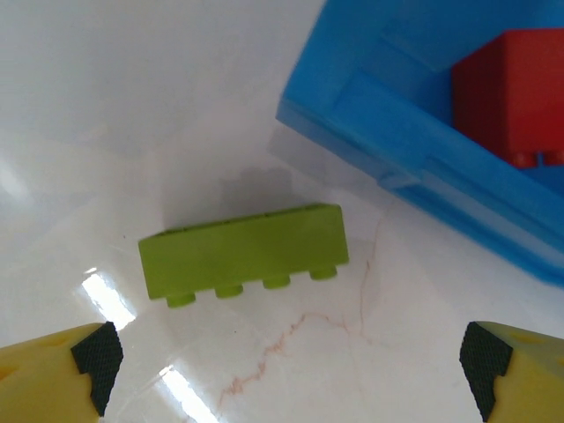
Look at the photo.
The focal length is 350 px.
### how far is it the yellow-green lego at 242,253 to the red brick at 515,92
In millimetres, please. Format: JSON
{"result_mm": 98}

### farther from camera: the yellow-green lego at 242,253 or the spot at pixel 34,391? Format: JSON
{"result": "yellow-green lego at 242,253"}

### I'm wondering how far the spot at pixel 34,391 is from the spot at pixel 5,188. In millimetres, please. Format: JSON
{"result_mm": 96}

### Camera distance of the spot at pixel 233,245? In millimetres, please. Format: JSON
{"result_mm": 105}

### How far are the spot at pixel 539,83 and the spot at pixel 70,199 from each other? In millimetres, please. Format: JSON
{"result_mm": 166}

